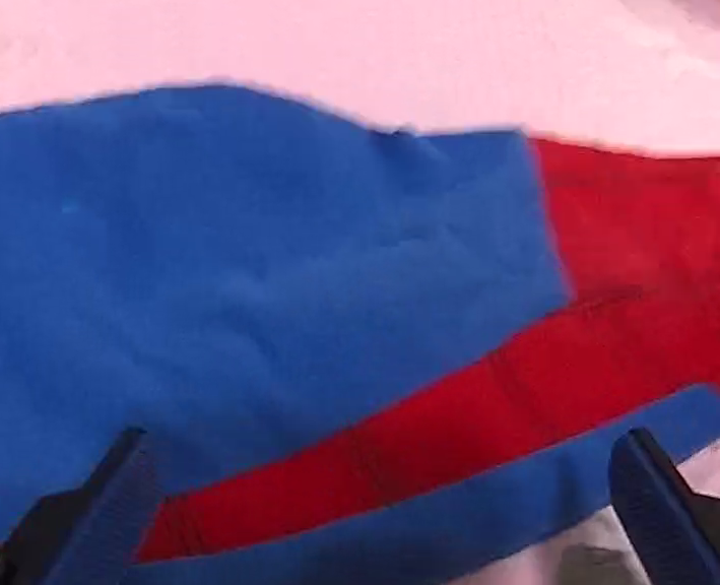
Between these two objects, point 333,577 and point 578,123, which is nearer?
point 333,577

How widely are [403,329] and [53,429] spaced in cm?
10.3

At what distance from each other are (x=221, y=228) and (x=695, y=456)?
0.550ft

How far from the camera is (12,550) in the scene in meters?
0.075

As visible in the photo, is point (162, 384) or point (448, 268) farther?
point (448, 268)

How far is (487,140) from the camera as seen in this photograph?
0.850 feet

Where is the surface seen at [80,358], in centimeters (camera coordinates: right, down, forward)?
(-7.6, 1.8, 15.7)

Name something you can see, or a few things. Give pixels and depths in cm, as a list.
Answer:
- blue-and-red pants (78, 309): 16.7 cm
- pink bed (281, 24): 32.9 cm

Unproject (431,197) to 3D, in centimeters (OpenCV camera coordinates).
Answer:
(2.7, -3.6, 23.3)

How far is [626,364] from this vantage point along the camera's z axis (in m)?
0.186

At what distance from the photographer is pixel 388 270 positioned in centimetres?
20.3

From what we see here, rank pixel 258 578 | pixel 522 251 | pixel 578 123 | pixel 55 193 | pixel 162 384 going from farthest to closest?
pixel 578 123, pixel 522 251, pixel 55 193, pixel 162 384, pixel 258 578

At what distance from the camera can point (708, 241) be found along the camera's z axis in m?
0.240

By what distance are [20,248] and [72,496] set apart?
115 mm

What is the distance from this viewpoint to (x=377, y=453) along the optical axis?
0.509 feet

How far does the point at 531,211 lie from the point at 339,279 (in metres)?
0.087

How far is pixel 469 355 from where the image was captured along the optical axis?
0.182 metres

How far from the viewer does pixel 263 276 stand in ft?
0.627
